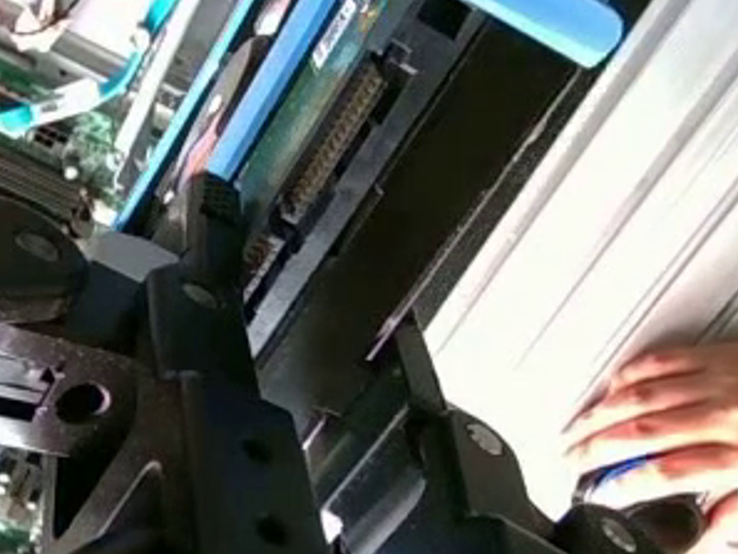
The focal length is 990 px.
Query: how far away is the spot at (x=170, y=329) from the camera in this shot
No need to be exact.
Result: Estimated at 4 inches.
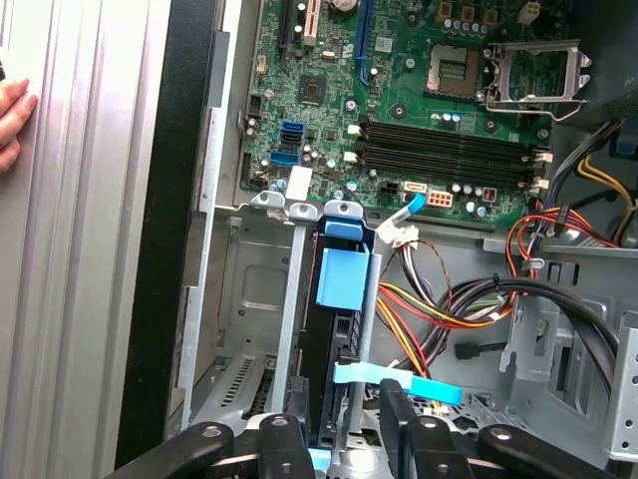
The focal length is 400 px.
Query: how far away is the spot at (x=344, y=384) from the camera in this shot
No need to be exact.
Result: Estimated at 7 inches.
